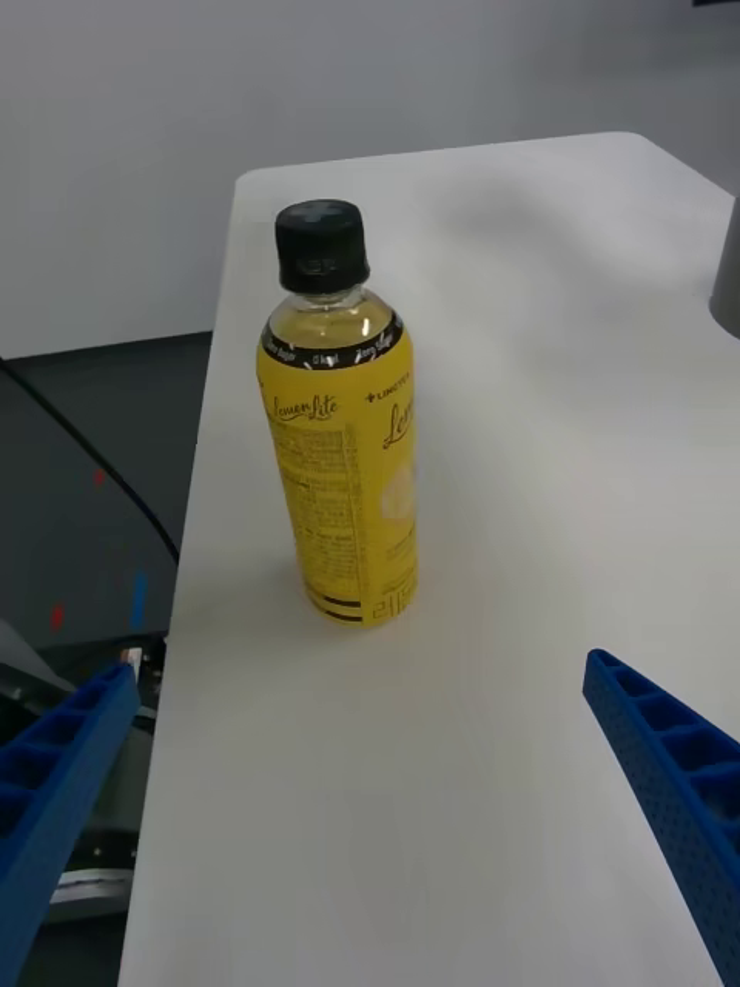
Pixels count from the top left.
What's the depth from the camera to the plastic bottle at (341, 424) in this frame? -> 0.227 metres
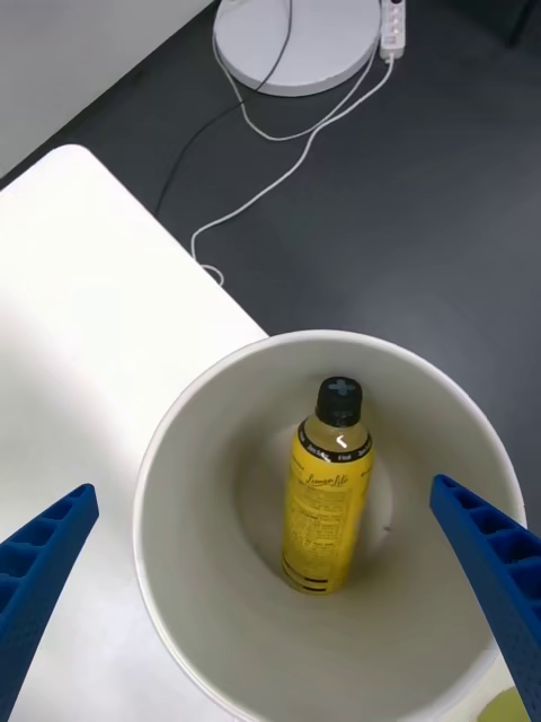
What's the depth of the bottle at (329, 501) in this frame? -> 0.323 metres
